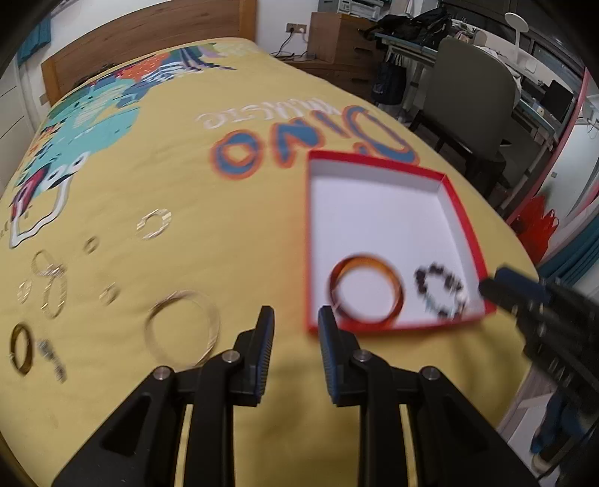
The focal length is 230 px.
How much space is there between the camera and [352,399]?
6.4cm

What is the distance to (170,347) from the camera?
16.3 cm

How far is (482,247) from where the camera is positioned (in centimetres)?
25.6

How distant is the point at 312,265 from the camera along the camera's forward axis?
0.710 ft

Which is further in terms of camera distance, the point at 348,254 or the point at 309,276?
the point at 348,254

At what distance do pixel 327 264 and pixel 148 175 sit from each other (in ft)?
0.89

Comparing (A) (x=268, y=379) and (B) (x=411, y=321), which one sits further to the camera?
(B) (x=411, y=321)

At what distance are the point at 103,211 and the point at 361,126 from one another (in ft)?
1.49

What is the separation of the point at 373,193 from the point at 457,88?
2.717 ft

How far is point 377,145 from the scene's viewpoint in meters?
0.34

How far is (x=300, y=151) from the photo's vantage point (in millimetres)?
310

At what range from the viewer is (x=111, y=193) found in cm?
24.3

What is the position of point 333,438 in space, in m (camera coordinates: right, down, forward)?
(0.029, 0.146, 0.135)

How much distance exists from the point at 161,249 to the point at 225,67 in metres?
0.88

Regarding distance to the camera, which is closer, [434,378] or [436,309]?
[434,378]

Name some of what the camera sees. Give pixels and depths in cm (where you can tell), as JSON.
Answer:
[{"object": "grey chair", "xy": [472, 97]}, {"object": "dark beaded bracelet", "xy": [442, 292]}, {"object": "amber bangle", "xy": [365, 290]}, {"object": "red-rimmed white box", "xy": [461, 224], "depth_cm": 23.7}]

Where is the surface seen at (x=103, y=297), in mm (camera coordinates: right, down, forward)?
(-201, 47, 173)

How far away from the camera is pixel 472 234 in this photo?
21.5 cm
